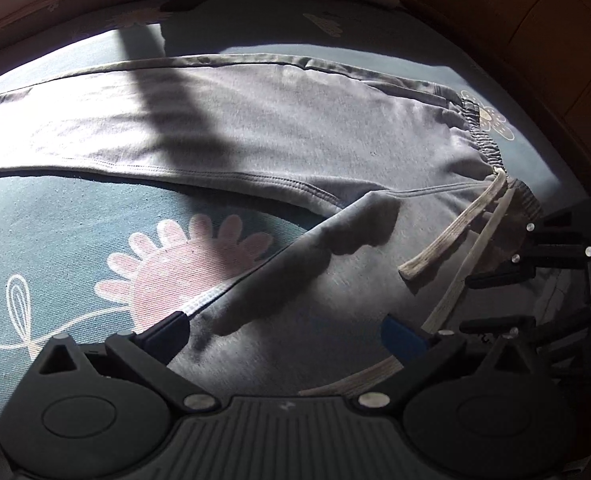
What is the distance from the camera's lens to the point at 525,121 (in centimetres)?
52.7

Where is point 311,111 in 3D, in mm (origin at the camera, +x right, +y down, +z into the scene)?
(19, -149, 322)

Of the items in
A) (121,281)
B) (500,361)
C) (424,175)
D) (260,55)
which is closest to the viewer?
(500,361)

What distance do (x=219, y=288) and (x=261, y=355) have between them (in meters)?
0.05

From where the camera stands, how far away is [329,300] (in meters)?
0.21

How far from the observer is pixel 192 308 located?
0.18 metres

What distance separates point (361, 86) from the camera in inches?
14.29

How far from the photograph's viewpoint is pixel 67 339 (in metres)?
0.07

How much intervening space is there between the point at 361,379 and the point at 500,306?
0.567 feet

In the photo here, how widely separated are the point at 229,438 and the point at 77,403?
0.122 ft

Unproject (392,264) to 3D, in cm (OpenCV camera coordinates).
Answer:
(8.2, 2.1, 24.0)

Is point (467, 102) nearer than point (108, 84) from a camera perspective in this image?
No

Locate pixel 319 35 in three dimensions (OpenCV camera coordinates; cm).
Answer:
(4.7, -37.8, 45.5)

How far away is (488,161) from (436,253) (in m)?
0.21

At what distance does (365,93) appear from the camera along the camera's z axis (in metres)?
0.35

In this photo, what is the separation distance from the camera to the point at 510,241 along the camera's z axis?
29.0 centimetres

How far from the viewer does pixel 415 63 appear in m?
0.49

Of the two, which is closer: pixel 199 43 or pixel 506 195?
pixel 506 195

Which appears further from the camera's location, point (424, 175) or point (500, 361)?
point (424, 175)

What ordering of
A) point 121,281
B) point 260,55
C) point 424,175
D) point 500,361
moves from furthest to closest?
point 260,55
point 424,175
point 121,281
point 500,361

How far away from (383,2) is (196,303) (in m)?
1.02

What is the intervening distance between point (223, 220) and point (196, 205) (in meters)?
0.03

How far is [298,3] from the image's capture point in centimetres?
56.4
